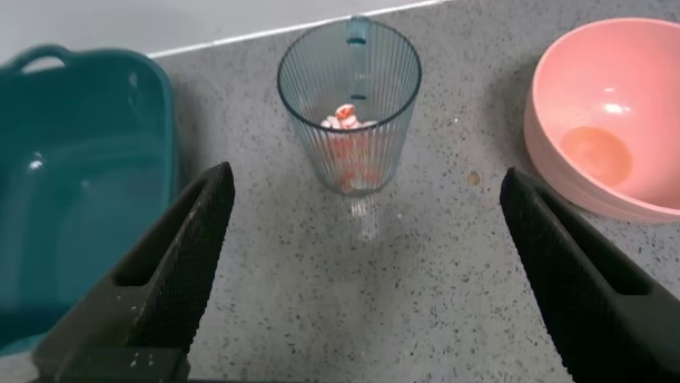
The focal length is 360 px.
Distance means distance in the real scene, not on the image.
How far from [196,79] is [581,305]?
14.03 inches

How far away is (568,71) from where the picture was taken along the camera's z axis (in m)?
0.265

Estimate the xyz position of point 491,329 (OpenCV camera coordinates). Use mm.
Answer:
(103, 93, 244)

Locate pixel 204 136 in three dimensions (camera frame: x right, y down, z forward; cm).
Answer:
(-12.2, -4.9, 32.0)

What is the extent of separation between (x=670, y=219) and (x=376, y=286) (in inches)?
7.02

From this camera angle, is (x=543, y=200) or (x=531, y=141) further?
(x=531, y=141)

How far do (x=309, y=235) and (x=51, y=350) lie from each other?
0.720ft

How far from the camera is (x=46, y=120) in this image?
300 millimetres

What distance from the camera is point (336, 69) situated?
0.252m

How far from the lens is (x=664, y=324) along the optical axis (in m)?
0.068

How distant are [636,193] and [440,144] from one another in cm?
14.4

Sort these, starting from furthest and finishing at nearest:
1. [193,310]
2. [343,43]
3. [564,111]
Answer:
[564,111] → [343,43] → [193,310]

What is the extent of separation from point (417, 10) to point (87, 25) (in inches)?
12.58

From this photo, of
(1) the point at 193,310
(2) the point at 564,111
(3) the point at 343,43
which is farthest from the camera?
(2) the point at 564,111

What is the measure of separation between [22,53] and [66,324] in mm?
312

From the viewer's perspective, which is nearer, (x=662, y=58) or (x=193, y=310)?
(x=193, y=310)

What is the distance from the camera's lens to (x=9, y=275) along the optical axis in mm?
278

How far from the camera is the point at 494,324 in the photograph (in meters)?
0.245

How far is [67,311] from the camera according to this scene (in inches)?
10.41

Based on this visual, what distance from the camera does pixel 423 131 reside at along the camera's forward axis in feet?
1.012

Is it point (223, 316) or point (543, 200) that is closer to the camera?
point (543, 200)

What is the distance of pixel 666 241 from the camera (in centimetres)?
26.0

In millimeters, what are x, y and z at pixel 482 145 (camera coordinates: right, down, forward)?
(118, -38, 300)
